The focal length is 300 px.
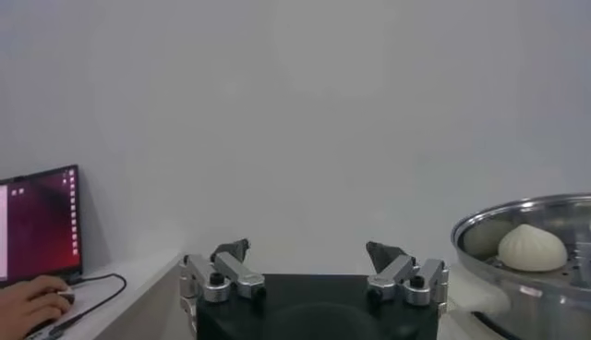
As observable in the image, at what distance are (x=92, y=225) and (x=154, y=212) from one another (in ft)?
0.531

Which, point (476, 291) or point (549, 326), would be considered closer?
point (549, 326)

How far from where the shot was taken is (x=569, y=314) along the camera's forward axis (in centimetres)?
24.8

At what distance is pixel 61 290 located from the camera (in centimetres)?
46.4

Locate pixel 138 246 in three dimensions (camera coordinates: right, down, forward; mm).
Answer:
(-375, 178, 717)

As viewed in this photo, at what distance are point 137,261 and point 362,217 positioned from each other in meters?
0.518

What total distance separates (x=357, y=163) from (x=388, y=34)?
0.922ft

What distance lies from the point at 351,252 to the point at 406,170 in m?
0.218

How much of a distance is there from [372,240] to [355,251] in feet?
0.151

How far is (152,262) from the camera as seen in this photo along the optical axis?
64.8 centimetres

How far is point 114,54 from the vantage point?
27.55 inches

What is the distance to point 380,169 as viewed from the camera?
0.661m

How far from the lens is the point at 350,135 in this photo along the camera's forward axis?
663mm

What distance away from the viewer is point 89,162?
0.719 m

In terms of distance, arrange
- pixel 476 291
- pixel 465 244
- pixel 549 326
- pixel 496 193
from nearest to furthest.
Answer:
pixel 549 326, pixel 476 291, pixel 465 244, pixel 496 193

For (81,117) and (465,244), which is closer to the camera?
(465,244)

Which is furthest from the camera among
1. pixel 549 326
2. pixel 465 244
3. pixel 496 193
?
pixel 496 193

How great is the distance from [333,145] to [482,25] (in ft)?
1.276

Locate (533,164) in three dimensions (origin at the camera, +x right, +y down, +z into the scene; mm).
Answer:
(489, -13, 623)

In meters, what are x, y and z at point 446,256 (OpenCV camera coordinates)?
(0.327, 0.186, 0.661)

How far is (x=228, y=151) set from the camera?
689mm

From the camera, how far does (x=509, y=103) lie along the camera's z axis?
620mm

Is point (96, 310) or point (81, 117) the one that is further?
point (81, 117)
